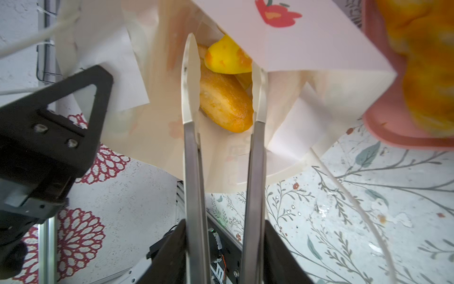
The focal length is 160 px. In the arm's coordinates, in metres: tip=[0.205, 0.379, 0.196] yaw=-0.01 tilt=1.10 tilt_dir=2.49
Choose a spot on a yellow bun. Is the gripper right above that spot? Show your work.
Yellow bun: pixel (226, 103)
Spot straight below the gripper: (345, 191)
Offset right in the picture ~ -0.076 m
Offset up in the picture ~ 0.101 m
Picture right, in the arm's axes = (cos(yaw), sin(yaw)) = (cos(-0.01), sin(-0.01)) = (1.000, -0.010)
Picture up, in the arm's axes = (-sin(yaw), cos(yaw)) = (0.010, 1.000)
Move = offset right * picture right + offset up * picture up = -0.076 * (1.000, -0.010) + 0.101 * (0.010, 1.000) = (-0.075, 0.102) m
Goal = tip + move = (0.205, 0.379) + (-0.075, 0.102) = (0.130, 0.481) m
Length of the move = sqrt((-0.075)**2 + 0.102**2) = 0.127 m
Lined up (within 0.02 m)? 0.127 >= 0.02, so no
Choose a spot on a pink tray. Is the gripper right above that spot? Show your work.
Pink tray: pixel (386, 118)
Spot straight below the gripper: (345, 191)
Offset right in the picture ~ 0.041 m
Offset up in the picture ~ 0.074 m
Picture right, in the arm's axes = (cos(yaw), sin(yaw)) = (cos(-0.01), sin(-0.01)) = (1.000, -0.010)
Picture up, in the arm's axes = (-sin(yaw), cos(yaw)) = (0.010, 1.000)
Move = offset right * picture right + offset up * picture up = 0.041 * (1.000, -0.010) + 0.074 * (0.010, 1.000) = (0.042, 0.074) m
Goal = tip + move = (0.205, 0.379) + (0.042, 0.074) = (0.247, 0.453) m
Length of the move = sqrt(0.042**2 + 0.074**2) = 0.085 m
Lined up (within 0.02 m)? 0.085 >= 0.02, so no
